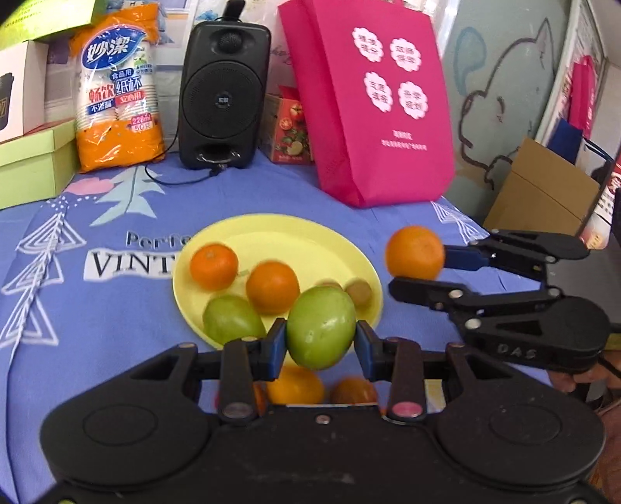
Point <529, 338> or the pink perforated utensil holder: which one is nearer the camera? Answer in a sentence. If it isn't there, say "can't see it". can't see it
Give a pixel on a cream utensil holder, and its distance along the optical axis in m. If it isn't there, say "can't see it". can't see it
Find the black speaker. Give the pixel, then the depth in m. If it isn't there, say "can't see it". <224, 97>, 0.352 m
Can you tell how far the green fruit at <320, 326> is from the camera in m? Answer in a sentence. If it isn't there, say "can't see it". The camera is separated from the green fruit at <320, 326> by 0.131 m.
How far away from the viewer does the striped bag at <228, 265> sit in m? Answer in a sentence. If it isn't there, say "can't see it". can't see it
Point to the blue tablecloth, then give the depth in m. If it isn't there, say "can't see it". <96, 310>, 0.177 m
